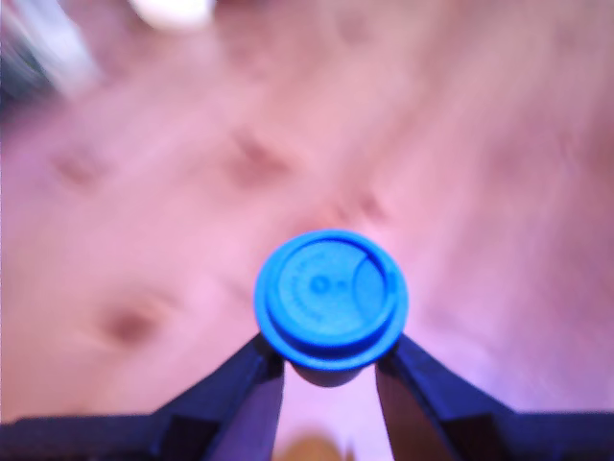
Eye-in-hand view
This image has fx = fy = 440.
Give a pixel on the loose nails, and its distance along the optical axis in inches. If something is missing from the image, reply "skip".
skip
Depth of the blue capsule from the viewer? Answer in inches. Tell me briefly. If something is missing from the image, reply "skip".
Roughly 3.7 in.
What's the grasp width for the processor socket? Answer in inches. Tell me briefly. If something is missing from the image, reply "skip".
skip
